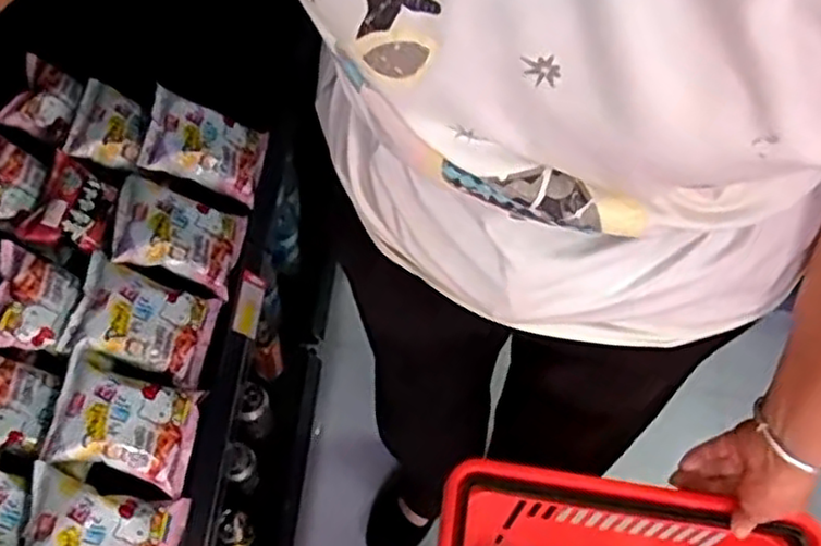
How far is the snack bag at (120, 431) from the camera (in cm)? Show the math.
Endpoints: (57, 400), (194, 442)
Physical span ≈ 17.2 cm
Span in pixels = sqrt((194 - 57)^2 + (442 - 400)^2) = 143 px
Focal length ≈ 760 px
Distance = focal length * physical span / span in pixels = 760 * 17.2 / 143 = 91.4 cm
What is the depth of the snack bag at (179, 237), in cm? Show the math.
Endpoints: (115, 215), (239, 257)
Physical span ≈ 17.7 cm
Span in pixels = sqrt((239 - 115)^2 + (257 - 215)^2) = 131 px
Distance = focal length * physical span / span in pixels = 760 * 17.7 / 131 = 102.7 cm
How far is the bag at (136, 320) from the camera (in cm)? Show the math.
Endpoints: (82, 296), (208, 346)
Physical span ≈ 17.3 cm
Span in pixels = sqrt((208 - 82)^2 + (346 - 296)^2) = 136 px
Distance = focal length * physical span / span in pixels = 760 * 17.3 / 136 = 96.7 cm
